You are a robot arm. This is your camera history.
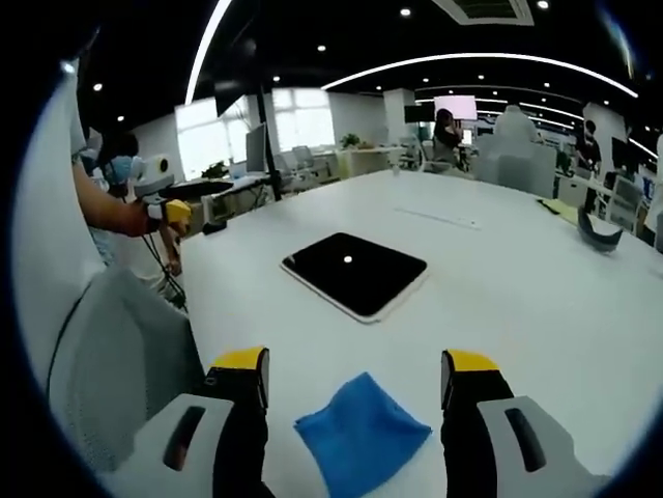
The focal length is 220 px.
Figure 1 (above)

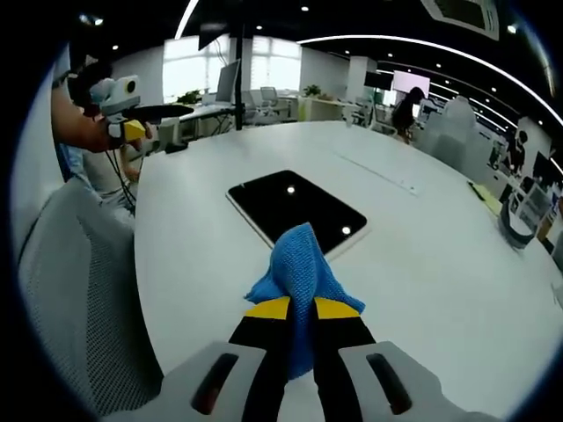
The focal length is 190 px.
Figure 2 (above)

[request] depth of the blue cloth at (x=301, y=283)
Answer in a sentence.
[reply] It's 10.6 centimetres away.
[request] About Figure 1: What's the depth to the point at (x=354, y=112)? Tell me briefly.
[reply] 532.9 centimetres, roughly.
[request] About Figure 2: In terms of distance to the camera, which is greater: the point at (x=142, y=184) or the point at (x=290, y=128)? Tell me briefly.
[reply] Probably the point at (x=290, y=128).
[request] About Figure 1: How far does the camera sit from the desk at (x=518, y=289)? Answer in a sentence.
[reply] It's roughly 25.9 centimetres from the lens.
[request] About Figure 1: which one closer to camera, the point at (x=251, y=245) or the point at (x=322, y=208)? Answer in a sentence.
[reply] Pretty sure it's the point at (x=251, y=245).
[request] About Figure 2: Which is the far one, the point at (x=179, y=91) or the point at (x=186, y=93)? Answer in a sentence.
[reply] The point at (x=179, y=91) is further away.
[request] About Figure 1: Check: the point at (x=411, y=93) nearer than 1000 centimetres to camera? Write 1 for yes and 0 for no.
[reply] 1
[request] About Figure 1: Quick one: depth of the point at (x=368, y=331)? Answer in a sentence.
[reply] The camera is 25.1 centimetres from the point at (x=368, y=331).
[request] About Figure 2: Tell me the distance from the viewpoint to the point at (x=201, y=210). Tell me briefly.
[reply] 30.7 centimetres or so.
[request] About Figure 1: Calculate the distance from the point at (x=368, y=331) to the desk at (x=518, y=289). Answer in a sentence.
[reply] I'd say 24.5 centimetres.
